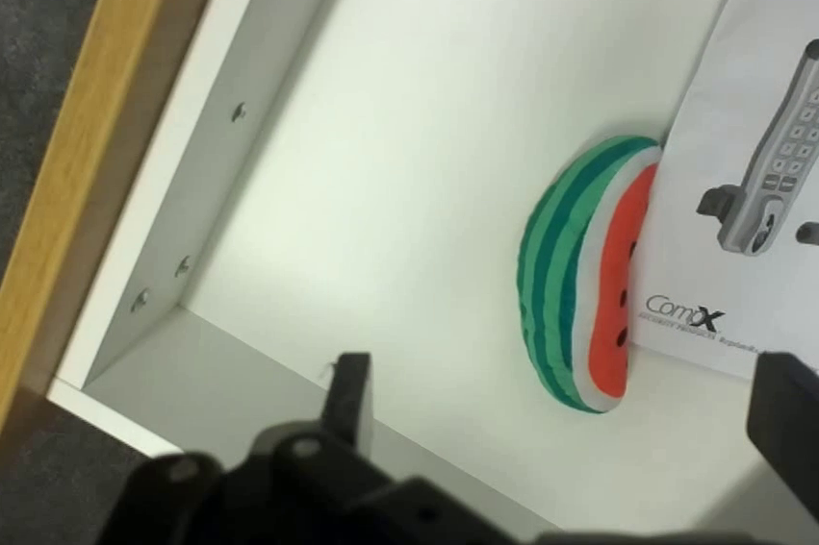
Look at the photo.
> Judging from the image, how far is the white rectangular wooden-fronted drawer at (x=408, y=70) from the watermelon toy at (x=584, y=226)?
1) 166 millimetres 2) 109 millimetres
2)
